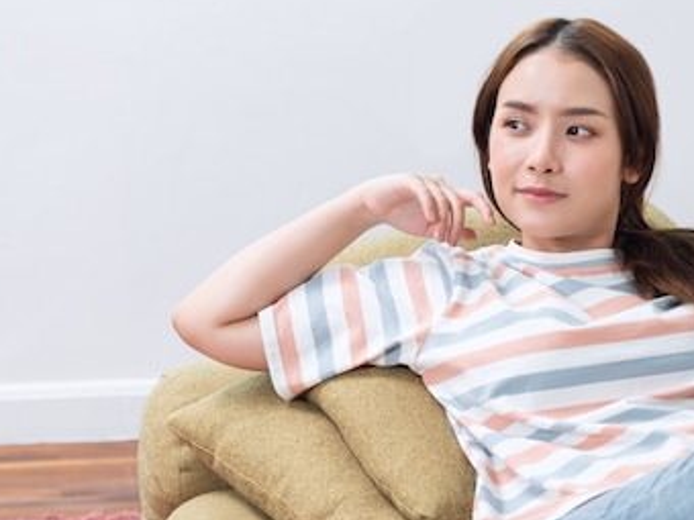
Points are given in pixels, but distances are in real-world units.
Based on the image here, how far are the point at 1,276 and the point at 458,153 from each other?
0.91 m

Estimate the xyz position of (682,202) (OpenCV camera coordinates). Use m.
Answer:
(0.66, -0.11, 3.54)

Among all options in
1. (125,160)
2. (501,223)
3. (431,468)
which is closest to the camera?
(431,468)

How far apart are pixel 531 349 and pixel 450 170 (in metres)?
1.73

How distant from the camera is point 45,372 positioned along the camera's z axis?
3487 mm

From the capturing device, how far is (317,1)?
3395 millimetres

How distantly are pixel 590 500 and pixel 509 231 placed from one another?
0.47 m

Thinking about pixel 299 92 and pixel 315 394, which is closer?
pixel 315 394

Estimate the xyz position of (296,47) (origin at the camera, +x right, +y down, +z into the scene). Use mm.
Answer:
(-95, -403, 3403)

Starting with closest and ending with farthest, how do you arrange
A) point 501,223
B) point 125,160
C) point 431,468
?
point 431,468, point 501,223, point 125,160

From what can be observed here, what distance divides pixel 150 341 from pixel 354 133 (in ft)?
1.86

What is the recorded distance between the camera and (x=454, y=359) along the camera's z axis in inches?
70.5

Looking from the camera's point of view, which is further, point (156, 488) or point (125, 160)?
point (125, 160)

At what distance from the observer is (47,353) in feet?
11.4

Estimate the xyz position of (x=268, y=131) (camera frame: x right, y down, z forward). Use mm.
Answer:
(-150, -246, 3425)

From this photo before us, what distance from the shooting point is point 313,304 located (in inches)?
73.4

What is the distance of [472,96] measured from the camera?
136 inches

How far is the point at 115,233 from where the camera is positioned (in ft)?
11.3

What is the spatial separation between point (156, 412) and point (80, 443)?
4.92 feet

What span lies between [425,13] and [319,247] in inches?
63.9

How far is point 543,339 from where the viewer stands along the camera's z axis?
1.76 metres

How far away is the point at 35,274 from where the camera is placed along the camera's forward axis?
11.3ft

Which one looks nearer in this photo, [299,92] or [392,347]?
[392,347]
